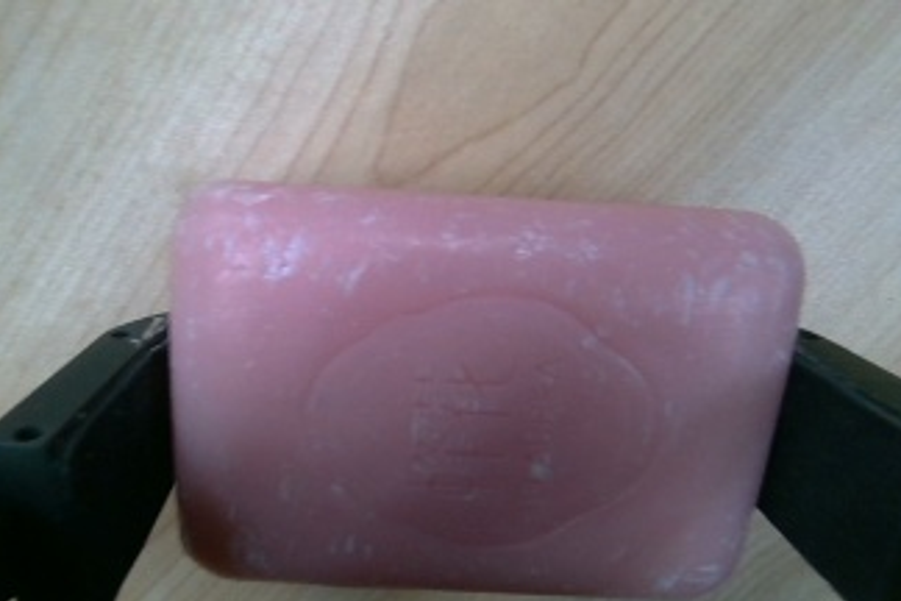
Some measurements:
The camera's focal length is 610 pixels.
Input: Compute the depth of the pink soap bar located at x=482, y=371 in camera coordinates. [centimeters]
Output: ~6.9 cm
Input: How wide must the gripper open to fit around the pink soap bar located at x=482, y=371 in centimeters?
Output: ~4.8 cm
Input: If you measured the pink soap bar located at x=482, y=371 with a tape, what would you get along its longest side in centimeters?
Output: ~7.3 cm
